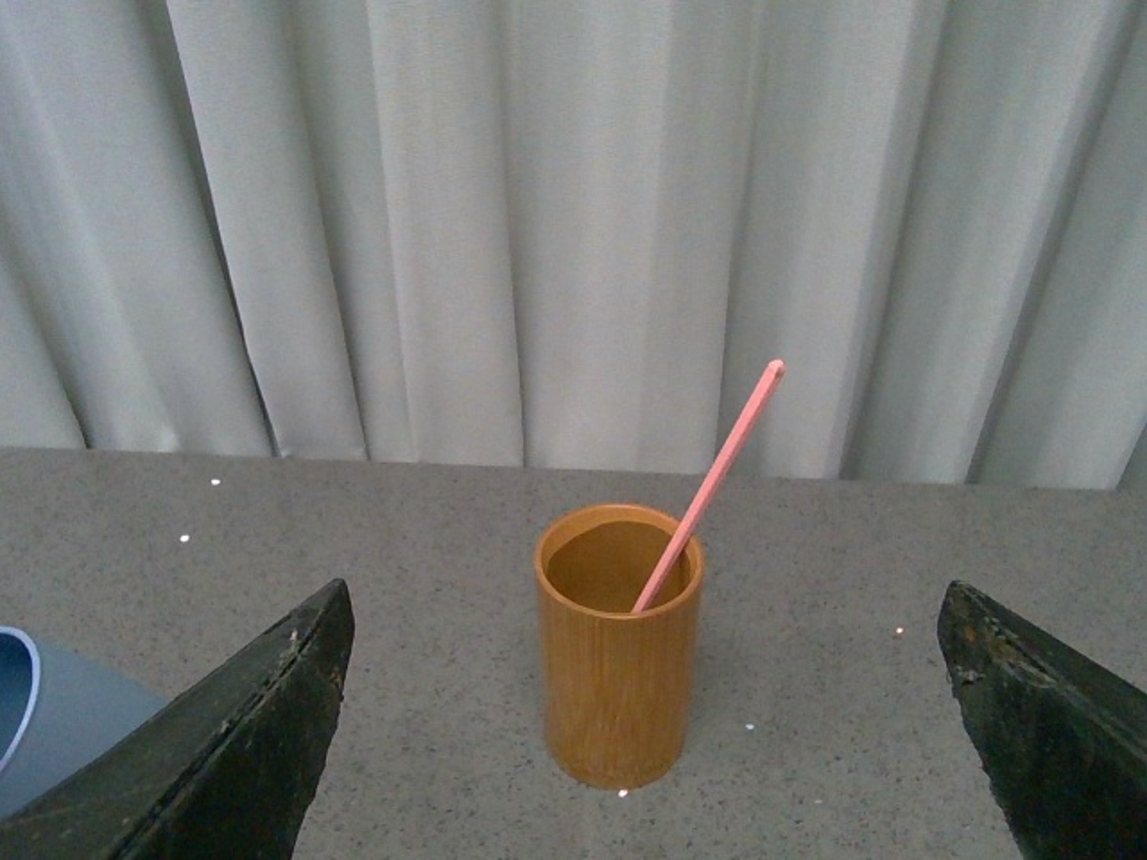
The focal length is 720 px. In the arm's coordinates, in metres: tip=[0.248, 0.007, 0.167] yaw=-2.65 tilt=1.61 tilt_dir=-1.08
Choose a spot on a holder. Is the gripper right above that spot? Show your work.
Holder: at (619, 665)
Spot straight below the gripper: below the picture
Error right in the picture ~ 0.007 m
Error up in the picture ~ 0.162 m
Picture right, in the arm's axes = (cos(yaw), sin(yaw)) = (cos(-2.65), sin(-2.65)) = (-0.882, -0.472)
Picture up, in the arm's axes = (-sin(yaw), cos(yaw)) = (0.472, -0.882)
Move = error right * picture right + error up * picture up = 0.007 * (-0.882, -0.472) + 0.162 * (0.472, -0.882) = (0.070, -0.146) m
Goal = tip + move = (0.248, 0.007) + (0.070, -0.146) = (0.318, -0.139) m
Length of the move = sqrt(0.070**2 + (-0.146)**2) = 0.162 m
Lined up (within 0.02 m)? 0.162 >= 0.02, so no
